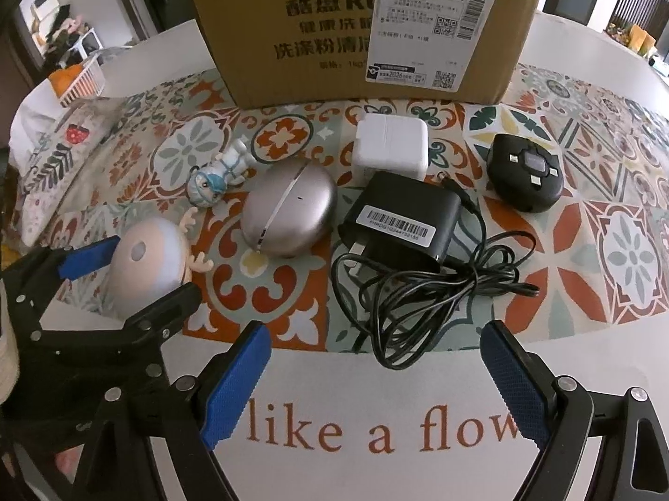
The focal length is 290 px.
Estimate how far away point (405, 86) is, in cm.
20.3
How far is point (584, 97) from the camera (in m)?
0.239
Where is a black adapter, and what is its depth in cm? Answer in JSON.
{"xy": [403, 219], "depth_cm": 13.8}
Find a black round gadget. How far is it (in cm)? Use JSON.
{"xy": [525, 175], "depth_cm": 15.6}
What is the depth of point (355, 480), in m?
0.114
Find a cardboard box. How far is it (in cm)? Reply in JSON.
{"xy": [307, 23], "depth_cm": 14.5}
